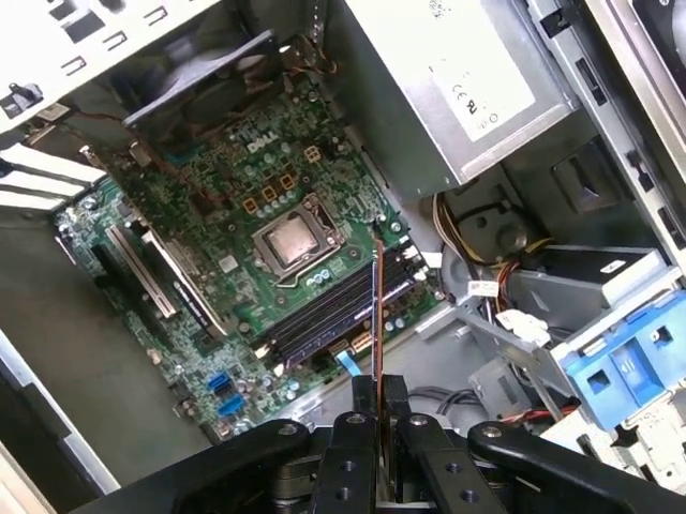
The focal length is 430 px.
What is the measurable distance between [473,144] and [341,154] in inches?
6.09

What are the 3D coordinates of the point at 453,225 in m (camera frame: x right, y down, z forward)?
(0.097, -0.032, 0.374)

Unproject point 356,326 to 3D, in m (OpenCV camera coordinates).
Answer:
(0.011, 0.055, 0.362)

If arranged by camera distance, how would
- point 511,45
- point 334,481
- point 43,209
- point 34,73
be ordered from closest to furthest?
1. point 334,481
2. point 34,73
3. point 511,45
4. point 43,209

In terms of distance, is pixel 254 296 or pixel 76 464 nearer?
pixel 76 464

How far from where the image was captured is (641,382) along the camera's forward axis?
23.7cm

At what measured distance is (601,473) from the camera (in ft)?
0.29

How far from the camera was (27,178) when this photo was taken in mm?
273

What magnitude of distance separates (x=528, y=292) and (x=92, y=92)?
0.32 metres

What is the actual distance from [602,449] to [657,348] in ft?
0.22

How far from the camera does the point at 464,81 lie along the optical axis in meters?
0.23

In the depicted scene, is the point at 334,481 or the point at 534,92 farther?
the point at 534,92

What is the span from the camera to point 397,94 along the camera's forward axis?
0.762 ft

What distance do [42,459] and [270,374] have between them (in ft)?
0.60

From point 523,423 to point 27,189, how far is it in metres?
0.41

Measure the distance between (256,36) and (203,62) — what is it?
0.03m

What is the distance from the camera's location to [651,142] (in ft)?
0.73

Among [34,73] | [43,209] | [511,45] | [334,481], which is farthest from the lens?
[43,209]

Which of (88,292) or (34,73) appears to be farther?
(88,292)

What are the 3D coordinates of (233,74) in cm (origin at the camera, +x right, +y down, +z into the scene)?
(-6.1, -10.3, 23.2)

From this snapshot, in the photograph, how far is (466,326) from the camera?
37.5cm

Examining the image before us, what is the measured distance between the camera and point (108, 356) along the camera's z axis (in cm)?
31.3

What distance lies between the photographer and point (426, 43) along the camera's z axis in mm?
222
